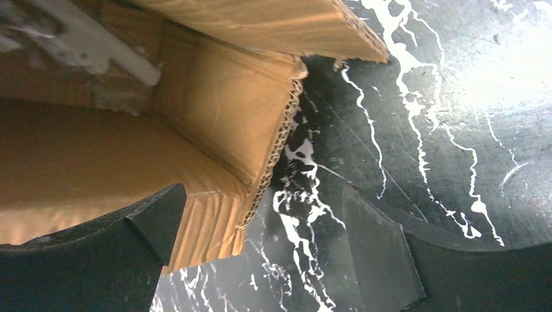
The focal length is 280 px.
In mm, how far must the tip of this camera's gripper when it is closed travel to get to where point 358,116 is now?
98

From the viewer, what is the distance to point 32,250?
6.1 cm

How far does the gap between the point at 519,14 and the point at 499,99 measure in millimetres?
43

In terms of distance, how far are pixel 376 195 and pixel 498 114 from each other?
86 mm

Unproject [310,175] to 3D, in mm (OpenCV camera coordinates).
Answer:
(28, 13, 233)

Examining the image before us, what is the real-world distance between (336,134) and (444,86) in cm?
7.7

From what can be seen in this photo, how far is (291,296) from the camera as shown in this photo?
0.26 meters

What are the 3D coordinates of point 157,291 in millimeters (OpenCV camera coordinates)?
(-183, 204, 429)

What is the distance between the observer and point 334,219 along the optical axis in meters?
0.22

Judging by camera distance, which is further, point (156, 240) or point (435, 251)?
point (156, 240)

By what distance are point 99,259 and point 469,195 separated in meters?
0.18

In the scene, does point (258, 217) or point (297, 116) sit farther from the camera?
point (258, 217)

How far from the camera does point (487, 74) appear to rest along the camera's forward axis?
15.4cm

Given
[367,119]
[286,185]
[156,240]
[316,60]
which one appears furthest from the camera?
[286,185]

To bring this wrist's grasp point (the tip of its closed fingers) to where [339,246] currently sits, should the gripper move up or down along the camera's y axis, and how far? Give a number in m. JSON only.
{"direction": "down", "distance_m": 0.052}

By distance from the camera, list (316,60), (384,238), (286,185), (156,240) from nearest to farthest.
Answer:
1. (384,238)
2. (156,240)
3. (316,60)
4. (286,185)

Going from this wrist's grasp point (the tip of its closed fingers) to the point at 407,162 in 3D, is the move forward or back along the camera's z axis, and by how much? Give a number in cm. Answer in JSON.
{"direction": "forward", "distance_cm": 3.5}

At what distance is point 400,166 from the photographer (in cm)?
18.8

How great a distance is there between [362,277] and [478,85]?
12.6 cm

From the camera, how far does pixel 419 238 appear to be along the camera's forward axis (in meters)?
0.08

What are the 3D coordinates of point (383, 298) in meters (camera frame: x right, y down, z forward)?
(0.036, 0.048, 0.096)

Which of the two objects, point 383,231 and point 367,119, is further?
point 367,119

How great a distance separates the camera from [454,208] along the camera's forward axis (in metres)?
0.17

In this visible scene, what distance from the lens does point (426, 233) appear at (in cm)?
8.1

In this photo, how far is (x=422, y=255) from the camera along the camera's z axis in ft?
0.23

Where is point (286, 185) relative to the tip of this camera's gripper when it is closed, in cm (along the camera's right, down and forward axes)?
(1.6, 0.6, 10.1)

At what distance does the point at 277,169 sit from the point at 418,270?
18.7 cm
